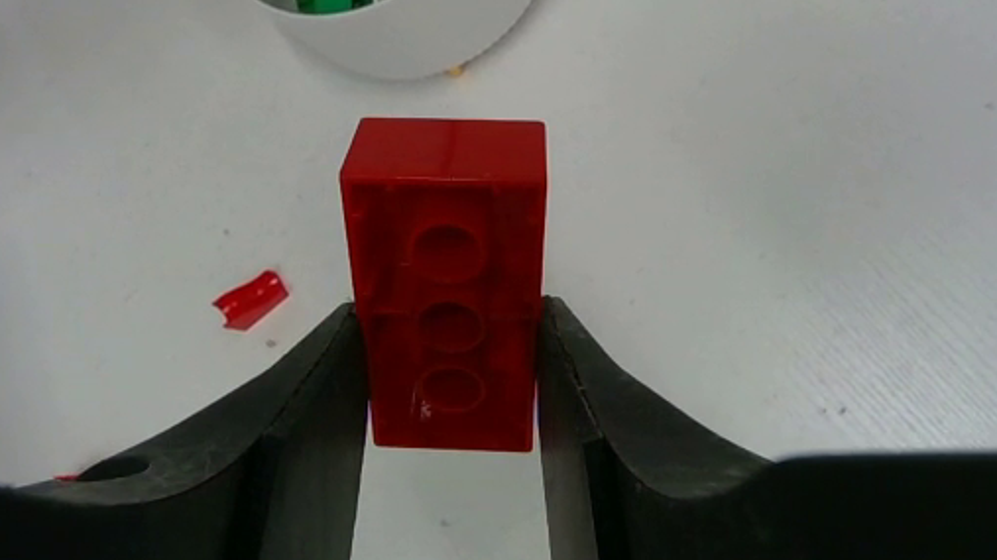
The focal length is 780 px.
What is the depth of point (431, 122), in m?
0.13
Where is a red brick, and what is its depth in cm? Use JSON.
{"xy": [445, 270], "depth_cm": 12.8}
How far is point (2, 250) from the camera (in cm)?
48.4
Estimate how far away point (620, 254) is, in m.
0.36
